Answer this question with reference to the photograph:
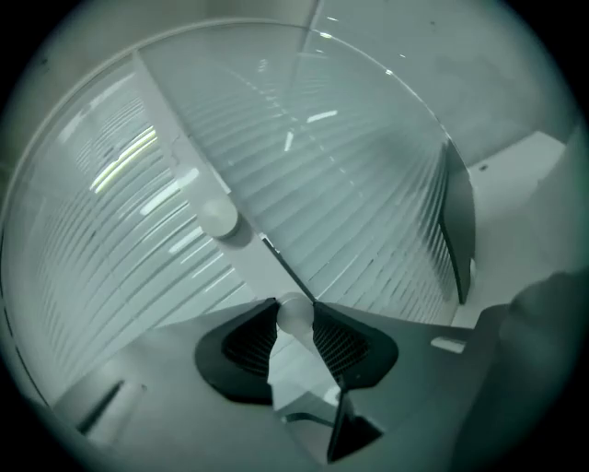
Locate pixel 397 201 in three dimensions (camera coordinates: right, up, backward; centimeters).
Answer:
(15.7, 5.0, -18.1)

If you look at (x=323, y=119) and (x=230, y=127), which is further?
(x=323, y=119)

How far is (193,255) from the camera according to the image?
0.337 feet

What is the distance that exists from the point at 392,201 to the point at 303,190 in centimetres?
14.0

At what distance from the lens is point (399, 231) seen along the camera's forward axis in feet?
0.560

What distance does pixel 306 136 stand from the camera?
0.164m

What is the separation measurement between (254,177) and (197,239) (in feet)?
0.265

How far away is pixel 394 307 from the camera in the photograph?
0.478 ft

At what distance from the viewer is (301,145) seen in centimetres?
15.8

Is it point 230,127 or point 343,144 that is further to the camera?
point 343,144

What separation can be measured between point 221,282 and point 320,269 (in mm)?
91

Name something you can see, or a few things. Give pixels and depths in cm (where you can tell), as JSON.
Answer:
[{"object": "thin tilt wand", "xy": [285, 268]}, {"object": "small white knob", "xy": [295, 313], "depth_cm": 9.7}, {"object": "round white fitting", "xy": [219, 219], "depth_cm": 8.3}]

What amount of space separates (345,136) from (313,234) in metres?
0.171

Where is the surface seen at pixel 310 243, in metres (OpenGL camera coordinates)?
(0.016, -0.009, -0.134)

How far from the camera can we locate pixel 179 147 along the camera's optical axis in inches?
3.99

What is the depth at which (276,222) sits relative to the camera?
130 millimetres

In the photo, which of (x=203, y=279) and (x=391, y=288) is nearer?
(x=203, y=279)

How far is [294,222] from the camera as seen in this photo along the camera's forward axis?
0.441 feet
